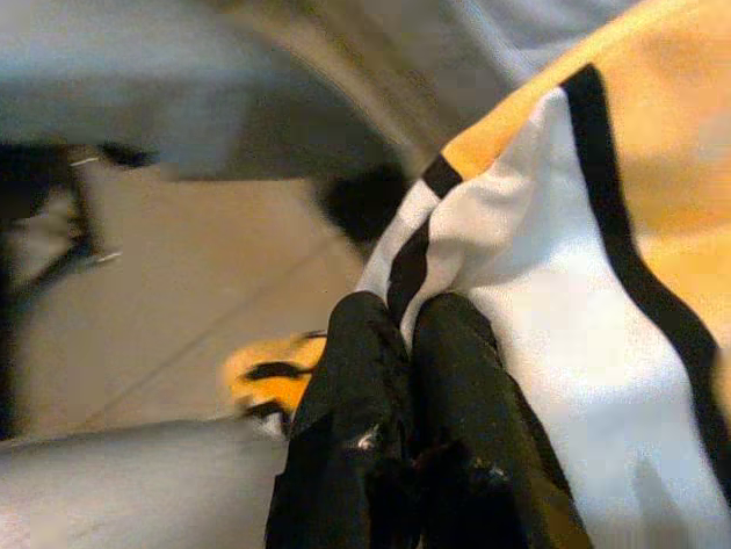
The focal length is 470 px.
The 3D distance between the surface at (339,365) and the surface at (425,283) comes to 3 cm.
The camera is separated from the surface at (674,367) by 9 cm.
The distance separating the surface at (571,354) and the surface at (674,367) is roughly 2 cm.
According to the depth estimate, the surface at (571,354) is 9 cm from the camera.
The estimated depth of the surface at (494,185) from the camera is 9 cm.
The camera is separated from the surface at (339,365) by 7 cm.
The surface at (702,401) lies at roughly 8 cm from the camera.
